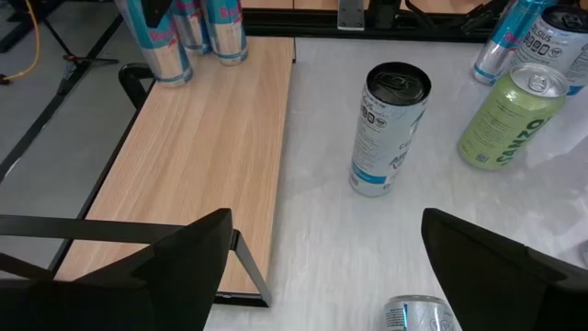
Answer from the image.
fingertips to the silver can near (415, 313) along approach axis (inches): 3.5
the green can near (525, 99) separation from fingertips (inches): 11.9
the silver can near (415, 313) left-right relation to gripper: right
Wrist camera up/down from the gripper axis toward the silver can near (415, 313): down
